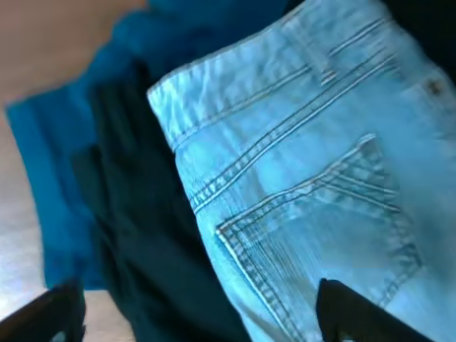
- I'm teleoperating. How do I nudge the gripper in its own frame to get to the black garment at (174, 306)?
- Estimate: 0.024 m left, 0.105 m down and 0.095 m forward.
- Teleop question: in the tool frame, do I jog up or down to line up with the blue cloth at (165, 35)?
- In the gripper's own frame, the vertical direction toward the blue cloth at (165, 35) is up.
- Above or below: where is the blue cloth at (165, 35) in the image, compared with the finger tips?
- In the image, the blue cloth at (165, 35) is above the finger tips.
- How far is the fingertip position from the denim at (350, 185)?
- Approximately 0.167 m.
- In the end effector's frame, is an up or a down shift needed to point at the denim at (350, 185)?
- For pointing at the denim at (350, 185), the required vertical shift in gripper coordinates is down.
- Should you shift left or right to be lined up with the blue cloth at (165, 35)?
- My answer: left.
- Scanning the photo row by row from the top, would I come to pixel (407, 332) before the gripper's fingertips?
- No.
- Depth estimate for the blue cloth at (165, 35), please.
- Maybe 0.254 m.
